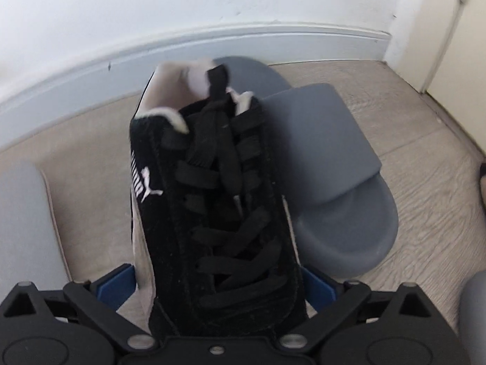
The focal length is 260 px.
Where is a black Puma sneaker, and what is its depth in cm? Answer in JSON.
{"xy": [217, 265], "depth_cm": 12.2}
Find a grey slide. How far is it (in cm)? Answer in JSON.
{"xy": [342, 206], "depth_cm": 17.3}
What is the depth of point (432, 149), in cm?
26.8
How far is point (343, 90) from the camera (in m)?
0.314
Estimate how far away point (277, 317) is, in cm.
11.6
